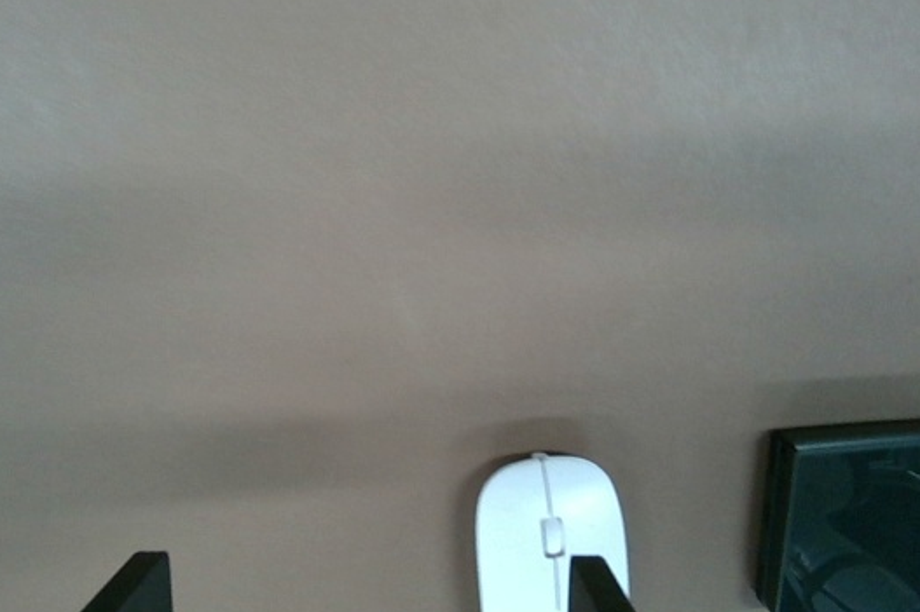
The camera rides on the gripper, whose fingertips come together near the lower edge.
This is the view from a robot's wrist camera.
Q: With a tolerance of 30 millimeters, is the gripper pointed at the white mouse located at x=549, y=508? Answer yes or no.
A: no
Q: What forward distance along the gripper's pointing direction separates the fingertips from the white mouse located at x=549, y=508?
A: Looks like 86 millimeters.
